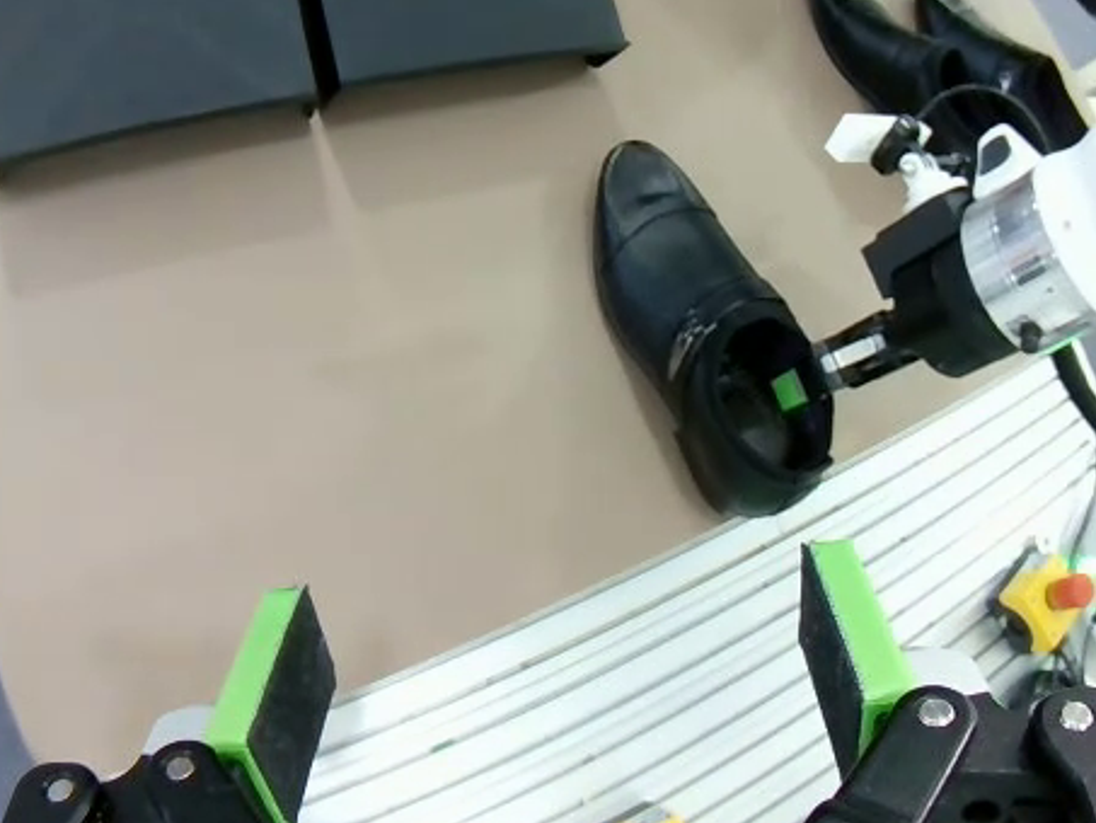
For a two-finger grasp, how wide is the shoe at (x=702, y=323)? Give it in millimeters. 98 millimeters.
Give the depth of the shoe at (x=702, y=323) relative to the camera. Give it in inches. 20.7 inches.
